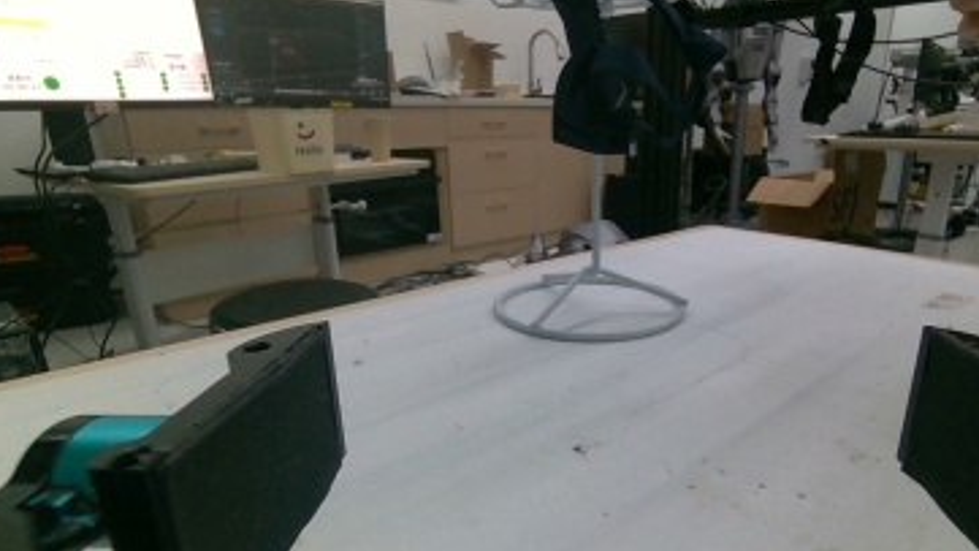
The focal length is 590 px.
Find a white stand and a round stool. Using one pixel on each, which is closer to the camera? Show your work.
White stand: at (592, 275), depth ≈ 47.8 cm
Round stool: at (280, 299), depth ≈ 117.5 cm
Compare the depths: 47.8 < 117.5
Closer to the camera: white stand
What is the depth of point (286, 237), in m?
1.885
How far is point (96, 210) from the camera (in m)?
2.067
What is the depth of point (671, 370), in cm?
32.6
